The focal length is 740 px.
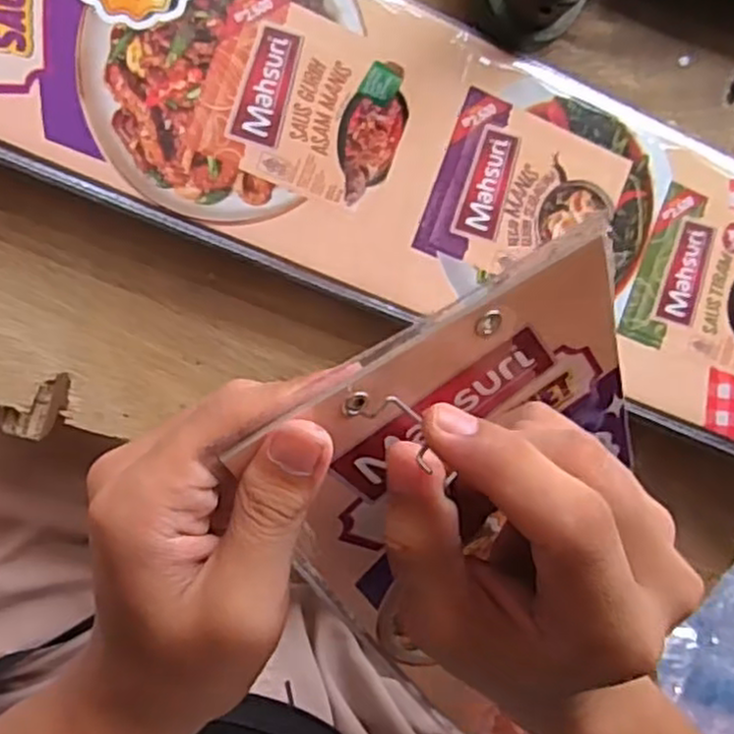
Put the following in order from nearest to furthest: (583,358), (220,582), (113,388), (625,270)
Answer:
(220,582), (583,358), (113,388), (625,270)

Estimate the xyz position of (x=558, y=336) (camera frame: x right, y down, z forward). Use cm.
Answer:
(5.8, -0.9, 23.9)

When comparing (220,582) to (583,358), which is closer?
(220,582)

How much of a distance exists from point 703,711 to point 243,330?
1.19 meters

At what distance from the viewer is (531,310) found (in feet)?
0.74

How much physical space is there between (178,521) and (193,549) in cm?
1.0

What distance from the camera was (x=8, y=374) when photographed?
0.32m

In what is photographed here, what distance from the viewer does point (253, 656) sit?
20.7 centimetres

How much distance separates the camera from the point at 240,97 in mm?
321

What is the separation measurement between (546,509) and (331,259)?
185 millimetres

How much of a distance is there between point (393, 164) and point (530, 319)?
144 mm

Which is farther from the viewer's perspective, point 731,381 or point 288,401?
point 731,381

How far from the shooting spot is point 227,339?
351mm

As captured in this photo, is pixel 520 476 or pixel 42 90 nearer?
pixel 520 476

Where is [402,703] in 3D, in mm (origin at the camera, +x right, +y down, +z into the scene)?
(19, 197, 430)

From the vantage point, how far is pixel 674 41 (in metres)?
0.41

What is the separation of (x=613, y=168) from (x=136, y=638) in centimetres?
30.4

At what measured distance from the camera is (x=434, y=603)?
21.2 centimetres

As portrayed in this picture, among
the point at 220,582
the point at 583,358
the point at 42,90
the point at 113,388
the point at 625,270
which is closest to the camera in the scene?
the point at 220,582

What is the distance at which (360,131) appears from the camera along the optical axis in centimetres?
33.6

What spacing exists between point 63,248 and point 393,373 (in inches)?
7.48

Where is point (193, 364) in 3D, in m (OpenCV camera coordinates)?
(-0.084, -0.001, 0.345)

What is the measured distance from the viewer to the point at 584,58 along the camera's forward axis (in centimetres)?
39.9
